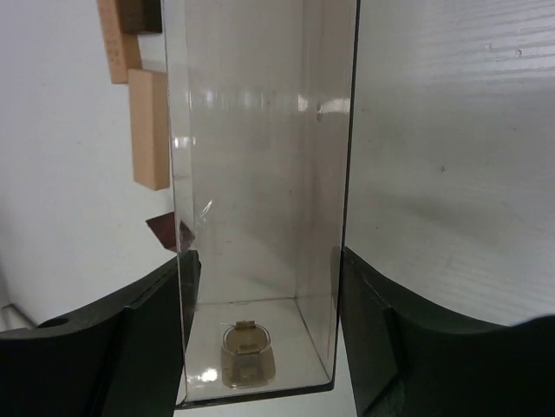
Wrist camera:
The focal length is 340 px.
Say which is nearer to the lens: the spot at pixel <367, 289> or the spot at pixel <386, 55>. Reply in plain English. In the depth comparison of the spot at pixel <367, 289> and the spot at pixel <386, 55>, the closer one is the spot at pixel <367, 289>.
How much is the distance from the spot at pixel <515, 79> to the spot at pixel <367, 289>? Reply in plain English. Measured point to point, the spot at pixel <515, 79> and the spot at pixel <367, 289> are 4.2in apart.
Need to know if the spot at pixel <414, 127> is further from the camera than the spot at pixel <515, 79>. Yes.
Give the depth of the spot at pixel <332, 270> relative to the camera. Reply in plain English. The distance from the camera to the spot at pixel <332, 270> is 6.2in.
